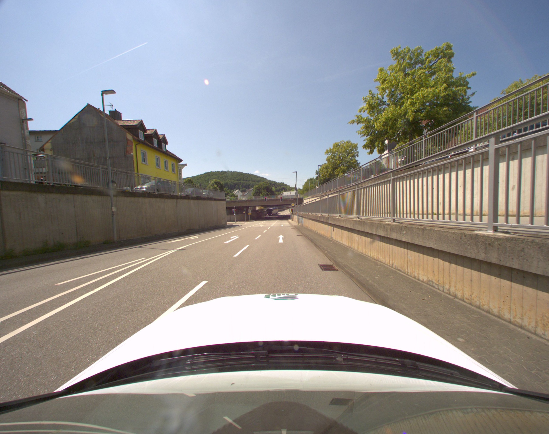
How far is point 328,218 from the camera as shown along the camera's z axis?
457 inches

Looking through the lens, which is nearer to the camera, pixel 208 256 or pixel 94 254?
pixel 208 256

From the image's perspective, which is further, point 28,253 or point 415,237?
point 28,253

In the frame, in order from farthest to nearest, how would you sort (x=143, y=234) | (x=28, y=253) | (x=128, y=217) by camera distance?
(x=143, y=234)
(x=128, y=217)
(x=28, y=253)

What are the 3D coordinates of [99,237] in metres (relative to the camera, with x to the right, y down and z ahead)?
(-9.61, 1.12, 11.04)

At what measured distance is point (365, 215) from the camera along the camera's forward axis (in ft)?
22.7

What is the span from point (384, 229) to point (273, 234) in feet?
42.2

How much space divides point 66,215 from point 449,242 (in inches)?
547

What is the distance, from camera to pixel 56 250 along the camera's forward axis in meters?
8.84

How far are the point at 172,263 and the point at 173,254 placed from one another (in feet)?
5.64

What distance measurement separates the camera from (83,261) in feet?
24.2

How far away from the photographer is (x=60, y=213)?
9.16 m

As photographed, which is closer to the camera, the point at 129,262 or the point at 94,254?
the point at 129,262

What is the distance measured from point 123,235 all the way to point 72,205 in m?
3.48

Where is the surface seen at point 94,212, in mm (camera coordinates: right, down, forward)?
(-9691, -148, 10806)

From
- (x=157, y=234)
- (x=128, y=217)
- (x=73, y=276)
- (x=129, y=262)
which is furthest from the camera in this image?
(x=157, y=234)

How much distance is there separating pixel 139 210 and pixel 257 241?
876 cm

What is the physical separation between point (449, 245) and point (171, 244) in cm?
1204

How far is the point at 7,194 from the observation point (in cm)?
743

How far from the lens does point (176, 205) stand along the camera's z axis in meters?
19.3

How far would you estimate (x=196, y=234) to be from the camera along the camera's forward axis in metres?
18.7

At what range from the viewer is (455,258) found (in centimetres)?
324

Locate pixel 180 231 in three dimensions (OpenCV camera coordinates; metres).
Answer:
(-9.44, 1.51, 19.72)
